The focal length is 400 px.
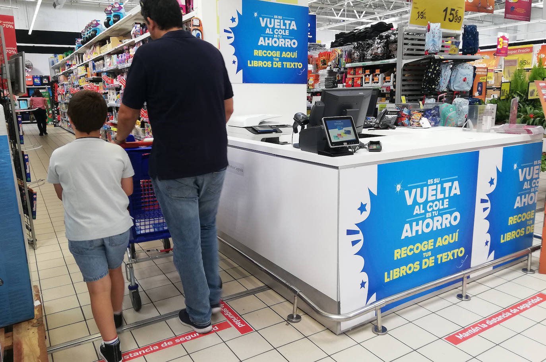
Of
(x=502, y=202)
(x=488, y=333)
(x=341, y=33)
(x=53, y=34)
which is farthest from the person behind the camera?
(x=53, y=34)

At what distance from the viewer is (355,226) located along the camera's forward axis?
229 centimetres

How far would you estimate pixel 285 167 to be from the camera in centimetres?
261

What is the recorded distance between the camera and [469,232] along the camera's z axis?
289 centimetres

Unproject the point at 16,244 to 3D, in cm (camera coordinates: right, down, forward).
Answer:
(-144, 35, 226)

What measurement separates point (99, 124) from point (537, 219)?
468 centimetres

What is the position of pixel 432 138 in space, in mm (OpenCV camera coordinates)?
(1175, -311, 2977)

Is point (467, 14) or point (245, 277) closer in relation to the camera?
point (245, 277)

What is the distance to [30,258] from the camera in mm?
3652

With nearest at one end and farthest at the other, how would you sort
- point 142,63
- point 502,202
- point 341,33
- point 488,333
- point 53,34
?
point 142,63
point 488,333
point 502,202
point 341,33
point 53,34

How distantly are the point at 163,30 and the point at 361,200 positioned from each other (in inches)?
55.7

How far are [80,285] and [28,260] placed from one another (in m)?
0.80

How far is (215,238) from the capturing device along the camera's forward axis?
2518mm

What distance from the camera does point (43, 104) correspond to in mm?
14320

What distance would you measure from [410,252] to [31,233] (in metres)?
3.49

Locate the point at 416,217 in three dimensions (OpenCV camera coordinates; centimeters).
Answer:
(91, 23, 256)

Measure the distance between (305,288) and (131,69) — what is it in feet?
5.46

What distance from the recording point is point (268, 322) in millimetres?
2533

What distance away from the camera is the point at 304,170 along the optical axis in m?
2.43

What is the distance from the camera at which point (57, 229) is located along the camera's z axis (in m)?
4.50

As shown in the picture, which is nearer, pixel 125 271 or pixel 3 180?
pixel 3 180

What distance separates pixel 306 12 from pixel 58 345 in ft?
11.4

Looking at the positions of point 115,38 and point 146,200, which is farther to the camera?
point 115,38
